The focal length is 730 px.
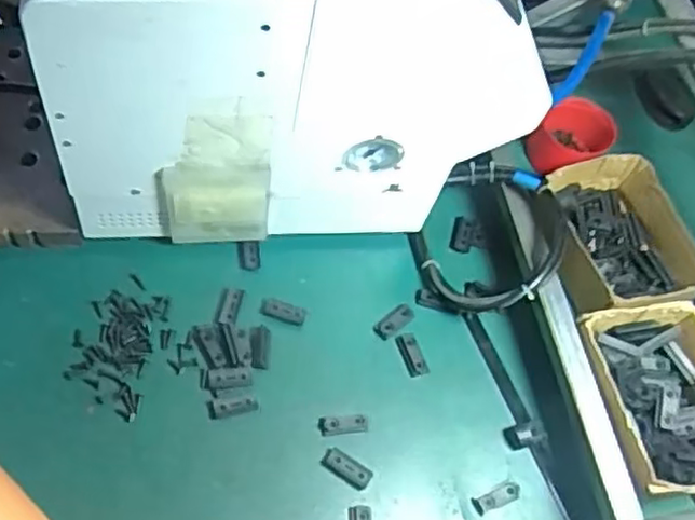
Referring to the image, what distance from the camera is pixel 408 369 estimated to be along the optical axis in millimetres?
623

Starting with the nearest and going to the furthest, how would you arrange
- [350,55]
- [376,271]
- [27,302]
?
[350,55]
[27,302]
[376,271]

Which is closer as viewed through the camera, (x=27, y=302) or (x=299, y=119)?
(x=299, y=119)

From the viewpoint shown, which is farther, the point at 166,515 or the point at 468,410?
the point at 468,410

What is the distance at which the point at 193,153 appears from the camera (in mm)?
525

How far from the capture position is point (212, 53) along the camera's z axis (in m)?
0.437

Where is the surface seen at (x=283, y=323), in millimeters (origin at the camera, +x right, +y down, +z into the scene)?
(-56, 54, 626)

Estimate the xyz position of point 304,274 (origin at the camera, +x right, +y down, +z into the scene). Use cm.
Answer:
(-3.9, 1.3, 64.9)

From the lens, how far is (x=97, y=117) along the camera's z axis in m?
0.472

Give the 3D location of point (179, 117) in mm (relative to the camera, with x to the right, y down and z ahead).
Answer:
(-116, -99, 488)

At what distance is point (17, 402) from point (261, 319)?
21.1 cm

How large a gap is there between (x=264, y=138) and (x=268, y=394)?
0.210 meters

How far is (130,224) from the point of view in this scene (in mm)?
604

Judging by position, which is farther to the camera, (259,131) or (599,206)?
(599,206)

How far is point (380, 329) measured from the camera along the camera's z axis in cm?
63.8

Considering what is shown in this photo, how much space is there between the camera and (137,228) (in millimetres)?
611

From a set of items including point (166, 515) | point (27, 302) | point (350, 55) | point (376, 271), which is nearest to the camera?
point (350, 55)

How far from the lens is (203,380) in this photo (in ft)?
1.921

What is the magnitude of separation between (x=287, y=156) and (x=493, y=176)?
0.678 ft

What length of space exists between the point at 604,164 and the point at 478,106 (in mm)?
224

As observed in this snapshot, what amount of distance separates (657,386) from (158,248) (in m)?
0.419

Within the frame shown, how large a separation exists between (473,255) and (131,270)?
311mm

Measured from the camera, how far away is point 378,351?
2.069 ft
